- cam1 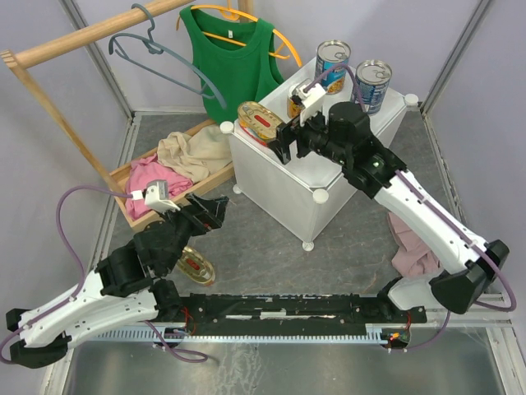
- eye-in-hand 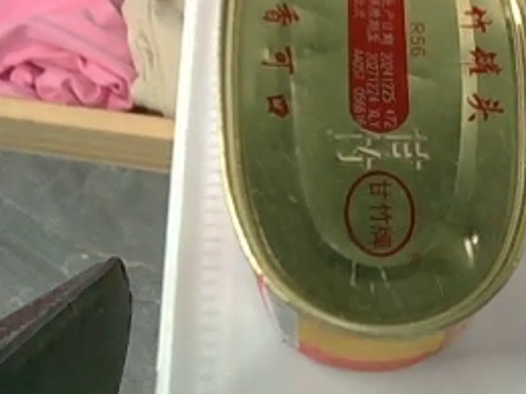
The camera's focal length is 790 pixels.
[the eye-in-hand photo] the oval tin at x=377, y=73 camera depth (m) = 0.175
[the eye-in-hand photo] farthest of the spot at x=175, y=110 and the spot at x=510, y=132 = spot at x=175, y=110
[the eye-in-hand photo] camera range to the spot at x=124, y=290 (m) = 0.152
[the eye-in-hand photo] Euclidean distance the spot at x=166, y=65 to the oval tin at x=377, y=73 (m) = 0.374
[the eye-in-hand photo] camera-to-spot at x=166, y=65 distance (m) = 0.533
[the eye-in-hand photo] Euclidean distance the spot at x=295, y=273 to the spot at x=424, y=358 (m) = 0.049
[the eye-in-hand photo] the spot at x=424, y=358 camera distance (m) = 0.188
